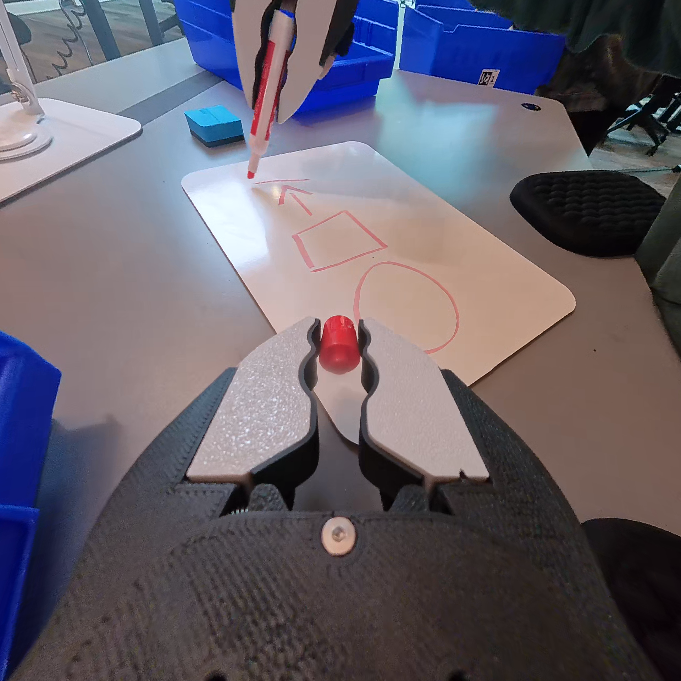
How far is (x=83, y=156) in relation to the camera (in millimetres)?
290

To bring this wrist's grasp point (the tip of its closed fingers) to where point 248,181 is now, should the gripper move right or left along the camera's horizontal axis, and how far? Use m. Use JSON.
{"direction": "left", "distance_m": 0.094}

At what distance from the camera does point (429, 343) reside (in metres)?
0.198

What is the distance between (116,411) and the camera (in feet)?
0.511

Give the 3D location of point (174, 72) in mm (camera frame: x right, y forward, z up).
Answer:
(-268, 462, 434)

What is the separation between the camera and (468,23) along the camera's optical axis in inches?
26.16

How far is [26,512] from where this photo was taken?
0.101 m

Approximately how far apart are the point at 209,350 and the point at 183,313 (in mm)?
38

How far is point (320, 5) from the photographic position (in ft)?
0.682

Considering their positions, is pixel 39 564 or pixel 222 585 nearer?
pixel 222 585

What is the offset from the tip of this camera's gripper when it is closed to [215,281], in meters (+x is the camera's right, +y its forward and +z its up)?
(-0.094, 0.071, 0.036)

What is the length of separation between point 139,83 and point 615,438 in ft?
2.252

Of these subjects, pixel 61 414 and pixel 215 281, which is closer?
pixel 61 414

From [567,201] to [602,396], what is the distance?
0.692ft

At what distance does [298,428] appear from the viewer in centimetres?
7.4

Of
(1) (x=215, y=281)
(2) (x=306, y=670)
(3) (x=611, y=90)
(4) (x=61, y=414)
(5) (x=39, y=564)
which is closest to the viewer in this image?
(2) (x=306, y=670)

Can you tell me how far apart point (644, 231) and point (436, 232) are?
0.643ft

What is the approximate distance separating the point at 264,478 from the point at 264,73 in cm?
30.5

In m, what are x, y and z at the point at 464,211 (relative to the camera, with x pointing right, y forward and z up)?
(0.130, 0.299, 0.135)

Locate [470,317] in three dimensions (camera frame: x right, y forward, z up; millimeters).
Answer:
(97, 214, 17)

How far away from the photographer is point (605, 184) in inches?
12.54

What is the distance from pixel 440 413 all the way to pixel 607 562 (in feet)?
0.403

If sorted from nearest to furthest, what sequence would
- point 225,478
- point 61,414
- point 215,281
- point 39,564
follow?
point 225,478 → point 39,564 → point 61,414 → point 215,281

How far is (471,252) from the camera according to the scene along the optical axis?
259 mm

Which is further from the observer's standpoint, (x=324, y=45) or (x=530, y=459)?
(x=324, y=45)

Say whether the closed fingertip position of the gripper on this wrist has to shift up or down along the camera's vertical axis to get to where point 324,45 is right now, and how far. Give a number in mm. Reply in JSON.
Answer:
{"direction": "up", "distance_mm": 220}

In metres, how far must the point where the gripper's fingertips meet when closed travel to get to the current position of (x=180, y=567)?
0.111
